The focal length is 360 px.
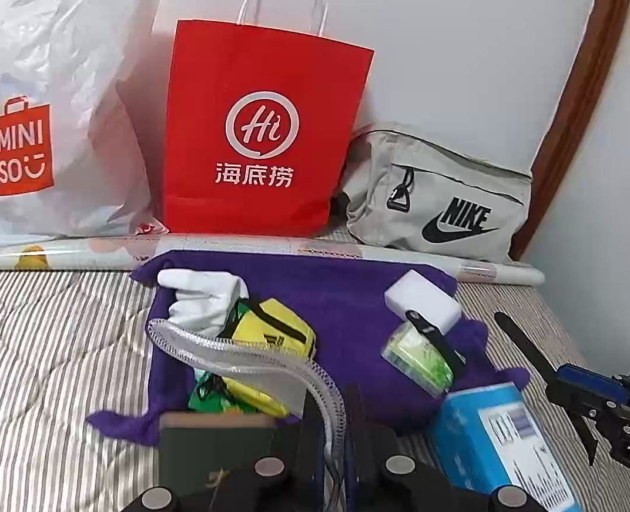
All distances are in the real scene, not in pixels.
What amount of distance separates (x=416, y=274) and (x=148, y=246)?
0.313m

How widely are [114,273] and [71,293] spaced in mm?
59

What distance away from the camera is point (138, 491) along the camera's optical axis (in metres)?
0.199

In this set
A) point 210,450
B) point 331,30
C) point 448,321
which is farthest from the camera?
point 331,30

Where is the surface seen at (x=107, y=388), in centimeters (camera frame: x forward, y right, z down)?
(26.0, -18.2, 10.8)

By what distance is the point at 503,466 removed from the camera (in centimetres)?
21.6

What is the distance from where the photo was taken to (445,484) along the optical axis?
2.58 inches

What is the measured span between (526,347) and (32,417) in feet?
1.940

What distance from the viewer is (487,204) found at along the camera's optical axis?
52.0 cm

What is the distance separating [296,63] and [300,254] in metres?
0.225

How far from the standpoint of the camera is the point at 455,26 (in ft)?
1.564

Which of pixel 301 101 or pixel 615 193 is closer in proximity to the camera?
pixel 301 101

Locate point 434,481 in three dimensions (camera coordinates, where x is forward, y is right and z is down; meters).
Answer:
(0.067, 0.027, 0.050)

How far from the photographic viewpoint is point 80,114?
28.3 cm

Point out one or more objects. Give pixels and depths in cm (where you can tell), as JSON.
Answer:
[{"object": "red paper bag", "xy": [260, 130], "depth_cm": 40.7}, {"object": "blue tissue pack", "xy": [507, 448], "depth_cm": 23.1}, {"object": "white Miniso bag", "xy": [54, 119], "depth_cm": 27.2}, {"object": "clear bubble-wrap pouch", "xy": [243, 357]}]

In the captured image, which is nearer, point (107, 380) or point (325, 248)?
point (107, 380)

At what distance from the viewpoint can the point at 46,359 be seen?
0.261 metres

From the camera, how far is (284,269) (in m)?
0.409
